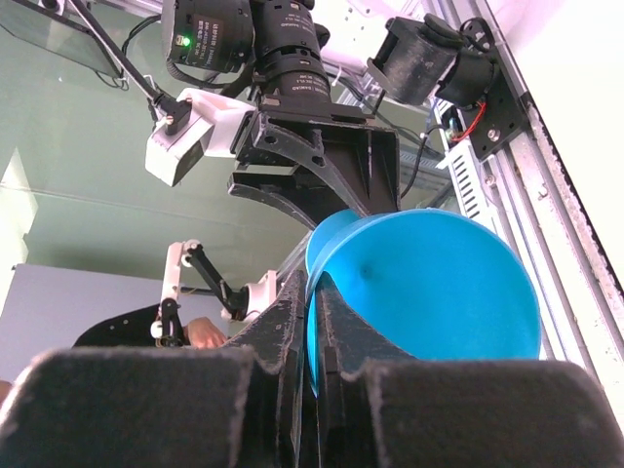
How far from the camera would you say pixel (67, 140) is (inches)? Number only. 45.7
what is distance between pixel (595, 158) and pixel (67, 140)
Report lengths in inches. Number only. 52.1
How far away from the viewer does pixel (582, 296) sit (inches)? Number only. 13.1
